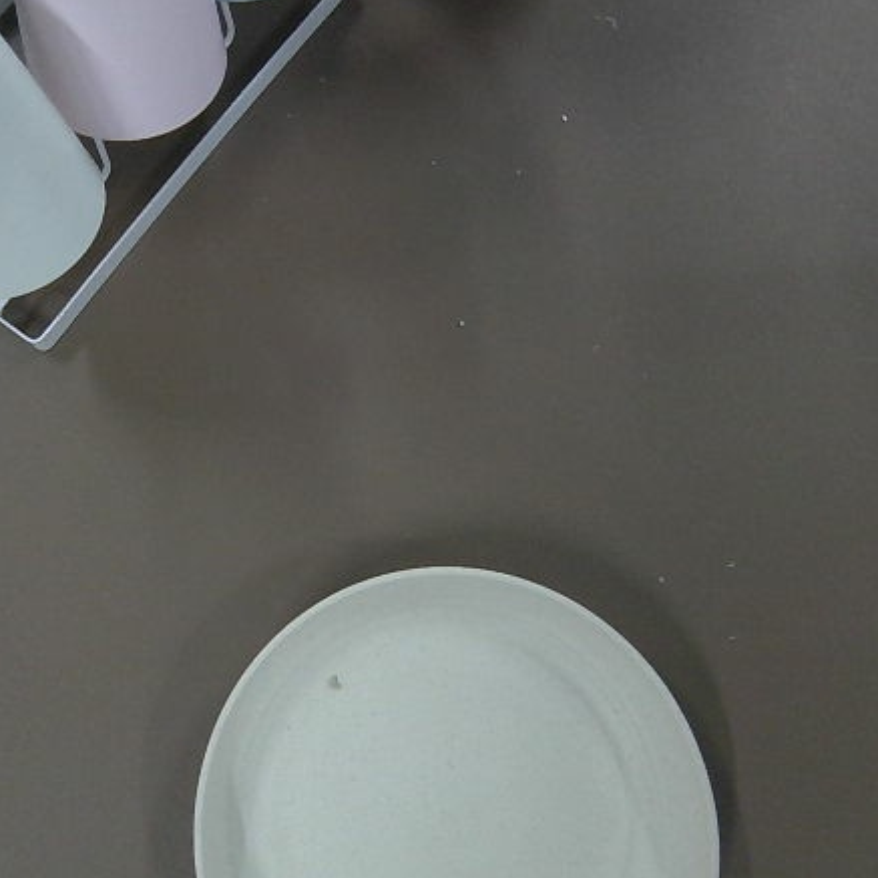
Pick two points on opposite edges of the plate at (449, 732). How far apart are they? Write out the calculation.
True span ≈ 18.7 cm
Edges: (213, 731), (690, 731)
Span in the image = 690 − 213 = 477 px
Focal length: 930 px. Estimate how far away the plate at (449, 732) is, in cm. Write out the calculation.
Distance from the camera = focal length × true span ÷ span in the image = 930 × 18.7 ÷ 477 = 36.5 cm
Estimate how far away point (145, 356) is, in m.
0.423
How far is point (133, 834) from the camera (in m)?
0.384
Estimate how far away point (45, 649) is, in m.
0.399
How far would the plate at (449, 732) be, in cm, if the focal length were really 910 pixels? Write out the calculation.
Distance from the camera = focal length × true span ÷ span in the image = 910 × 18.7 ÷ 477 = 35.7 cm
